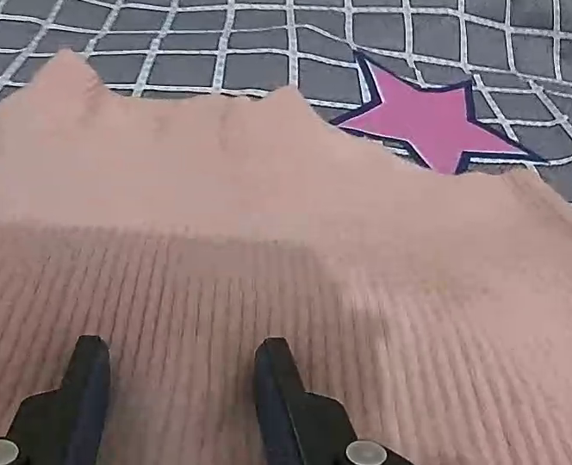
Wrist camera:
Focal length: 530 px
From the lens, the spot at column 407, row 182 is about 20.9 cm away.
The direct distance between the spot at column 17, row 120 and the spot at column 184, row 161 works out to 8.0 cm.
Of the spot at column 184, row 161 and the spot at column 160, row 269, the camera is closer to the spot at column 160, row 269.
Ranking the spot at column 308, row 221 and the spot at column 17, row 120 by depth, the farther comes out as the spot at column 17, row 120.
